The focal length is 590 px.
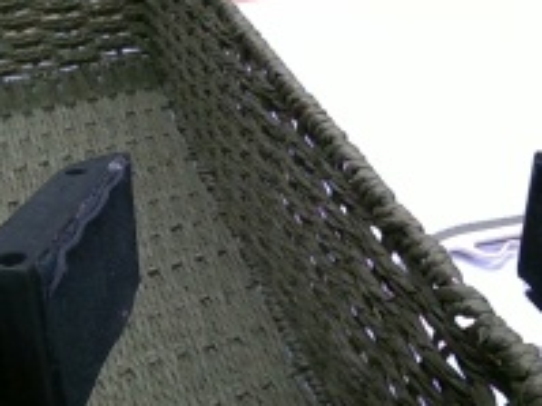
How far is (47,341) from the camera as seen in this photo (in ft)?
0.247

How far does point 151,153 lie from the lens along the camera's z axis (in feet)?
1.123

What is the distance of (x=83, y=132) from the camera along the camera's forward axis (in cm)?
35.4

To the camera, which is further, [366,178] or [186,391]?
[186,391]

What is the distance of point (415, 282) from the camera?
0.150 m

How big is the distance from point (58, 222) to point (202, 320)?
186mm

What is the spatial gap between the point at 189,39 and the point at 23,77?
0.149m

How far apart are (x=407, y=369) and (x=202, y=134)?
0.613 ft

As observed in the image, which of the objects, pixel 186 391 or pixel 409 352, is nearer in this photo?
pixel 409 352

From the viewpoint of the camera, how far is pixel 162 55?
14.47 inches

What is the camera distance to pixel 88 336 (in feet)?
0.286

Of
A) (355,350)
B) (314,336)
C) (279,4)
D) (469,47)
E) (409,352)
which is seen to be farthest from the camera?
(279,4)

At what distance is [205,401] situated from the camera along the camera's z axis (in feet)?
0.774

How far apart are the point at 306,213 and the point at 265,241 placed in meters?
0.055

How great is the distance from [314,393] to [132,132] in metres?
0.195

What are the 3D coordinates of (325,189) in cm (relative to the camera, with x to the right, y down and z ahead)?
(1.7, -0.4, 18.6)

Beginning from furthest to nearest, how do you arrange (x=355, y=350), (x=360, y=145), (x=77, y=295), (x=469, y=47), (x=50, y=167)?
(x=469, y=47) → (x=360, y=145) → (x=50, y=167) → (x=355, y=350) → (x=77, y=295)

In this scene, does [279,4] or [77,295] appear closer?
[77,295]

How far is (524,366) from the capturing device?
0.395 feet

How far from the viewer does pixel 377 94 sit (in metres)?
0.406

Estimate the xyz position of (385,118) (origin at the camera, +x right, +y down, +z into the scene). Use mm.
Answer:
(75, -56, 385)

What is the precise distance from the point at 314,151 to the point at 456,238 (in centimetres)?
15.1

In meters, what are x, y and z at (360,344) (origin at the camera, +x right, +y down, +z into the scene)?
(0.029, 0.045, 0.188)
